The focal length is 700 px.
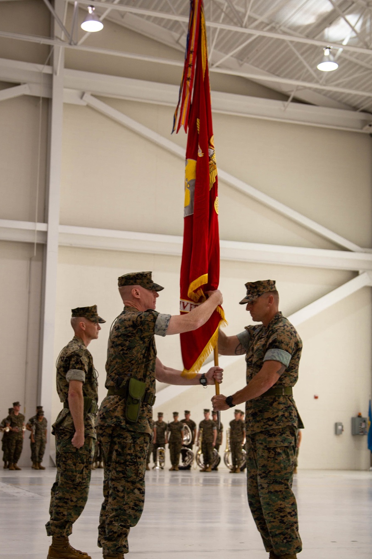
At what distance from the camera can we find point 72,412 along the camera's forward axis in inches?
186

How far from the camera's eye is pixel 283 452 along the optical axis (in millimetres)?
4188

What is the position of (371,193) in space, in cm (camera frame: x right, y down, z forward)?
(580, -270, 2177)

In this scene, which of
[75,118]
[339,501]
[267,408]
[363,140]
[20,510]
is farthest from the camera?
[363,140]

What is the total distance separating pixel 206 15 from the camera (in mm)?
17403

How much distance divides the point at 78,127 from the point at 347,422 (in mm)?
11268

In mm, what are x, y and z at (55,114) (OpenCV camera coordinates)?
(-3373, -4276, 18070)

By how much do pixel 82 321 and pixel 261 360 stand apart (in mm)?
1380

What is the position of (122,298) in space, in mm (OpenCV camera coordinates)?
(-392, 116, 4325)

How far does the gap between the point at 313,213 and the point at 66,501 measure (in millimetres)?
17193

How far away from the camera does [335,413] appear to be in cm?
2002

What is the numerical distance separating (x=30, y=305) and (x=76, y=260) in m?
1.67

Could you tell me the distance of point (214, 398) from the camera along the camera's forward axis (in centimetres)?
445

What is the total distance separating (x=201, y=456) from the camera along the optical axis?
1844 cm

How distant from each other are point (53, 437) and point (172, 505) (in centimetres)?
888

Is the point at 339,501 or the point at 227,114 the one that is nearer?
the point at 339,501

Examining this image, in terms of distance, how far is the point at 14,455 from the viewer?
650 inches

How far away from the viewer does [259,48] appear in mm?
19316

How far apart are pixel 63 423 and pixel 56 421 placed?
0.05 metres

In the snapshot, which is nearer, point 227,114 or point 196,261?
point 196,261

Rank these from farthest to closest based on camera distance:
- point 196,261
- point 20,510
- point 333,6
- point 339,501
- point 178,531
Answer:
1. point 333,6
2. point 339,501
3. point 20,510
4. point 178,531
5. point 196,261

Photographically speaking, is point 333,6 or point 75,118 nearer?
point 333,6

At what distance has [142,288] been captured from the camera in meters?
4.19
